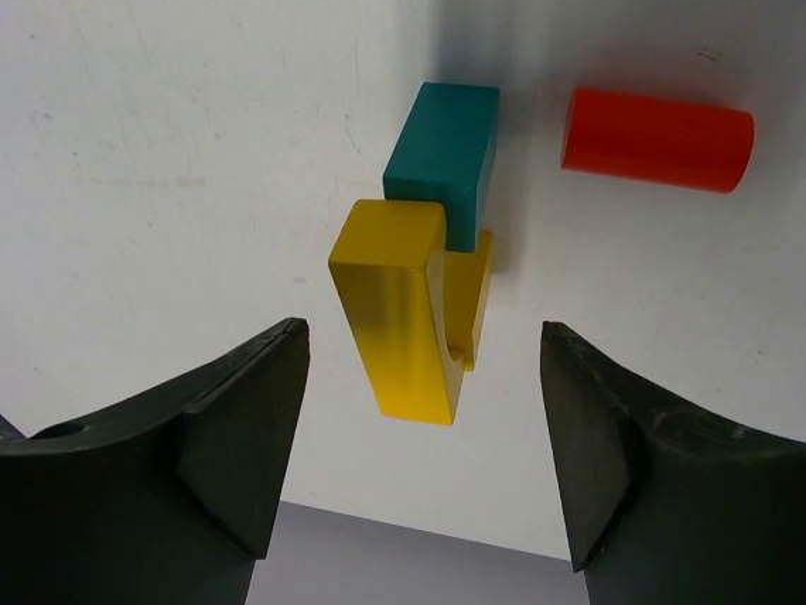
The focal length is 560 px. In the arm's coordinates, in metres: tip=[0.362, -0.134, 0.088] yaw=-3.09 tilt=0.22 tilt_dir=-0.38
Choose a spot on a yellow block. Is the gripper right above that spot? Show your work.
Yellow block: pixel (388, 257)
Going straight down, the gripper lands at: (421, 333)
Error right in the picture ≈ -0.008 m
Error up in the picture ≈ 0.025 m
Picture right, in the arm's axes = (cos(yaw), sin(yaw)) = (cos(-3.09), sin(-3.09)) = (-0.999, -0.052)
Picture up, in the arm's axes = (-sin(yaw), cos(yaw)) = (0.052, -0.999)
Move = error right × picture right + error up × picture up = -0.008 × (-0.999, -0.052) + 0.025 × (0.052, -0.999) = (0.009, -0.025) m
Goal = tip + move = (0.362, -0.134) + (0.009, -0.025) = (0.371, -0.159) m
Length of the move = √(0.009² + (-0.025)²) = 0.027 m
Lined up (within 0.02 m)? 0.027 ≥ 0.02, so no
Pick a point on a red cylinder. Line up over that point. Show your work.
Red cylinder: pixel (624, 134)
Going straight down, the gripper lands at: (421, 333)
Error right in the picture ≈ 0.047 m
Error up in the picture ≈ 0.034 m
Picture right, in the arm's axes = (cos(yaw), sin(yaw)) = (cos(-3.09), sin(-3.09)) = (-0.999, -0.052)
Picture up, in the arm's axes = (-sin(yaw), cos(yaw)) = (0.052, -0.999)
Move = error right × picture right + error up × picture up = 0.047 × (-0.999, -0.052) + 0.034 × (0.052, -0.999) = (-0.045, -0.036) m
Goal = tip + move = (0.362, -0.134) + (-0.045, -0.036) = (0.317, -0.170) m
Length of the move = √((-0.045)² + (-0.036)²) = 0.058 m
Lined up to begin with (within 0.02 m)? 0.058 ≥ 0.02, so no
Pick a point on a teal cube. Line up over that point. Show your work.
Teal cube: pixel (441, 163)
Going straight down, the gripper lands at: (421, 333)
Error right in the picture ≈ -0.001 m
Error up in the picture ≈ 0.033 m
Picture right, in the arm's axes = (cos(yaw), sin(yaw)) = (cos(-3.09), sin(-3.09)) = (-0.999, -0.052)
Picture up, in the arm's axes = (-sin(yaw), cos(yaw)) = (0.052, -0.999)
Move = error right × picture right + error up × picture up = -0.001 × (-0.999, -0.052) + 0.033 × (0.052, -0.999) = (0.003, -0.033) m
Goal = tip + move = (0.362, -0.134) + (0.003, -0.033) = (0.365, -0.167) m
Length of the move = √(0.003² + (-0.033)²) = 0.033 m
Lined up to begin with (within 0.02 m)? 0.033 ≥ 0.02, so no
